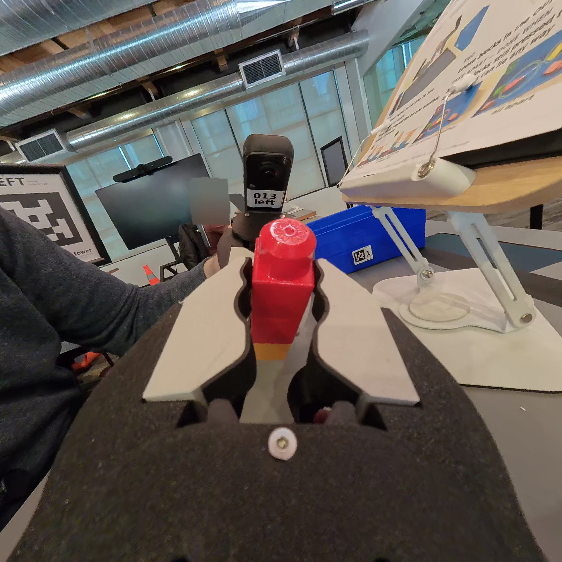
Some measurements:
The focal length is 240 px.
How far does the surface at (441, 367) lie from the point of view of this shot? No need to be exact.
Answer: about 7 cm
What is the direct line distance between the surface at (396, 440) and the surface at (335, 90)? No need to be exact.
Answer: about 601 cm
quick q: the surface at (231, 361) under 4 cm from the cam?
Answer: no
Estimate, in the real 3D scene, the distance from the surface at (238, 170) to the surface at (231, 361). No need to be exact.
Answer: about 550 cm
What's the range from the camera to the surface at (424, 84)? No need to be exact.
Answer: about 25 cm
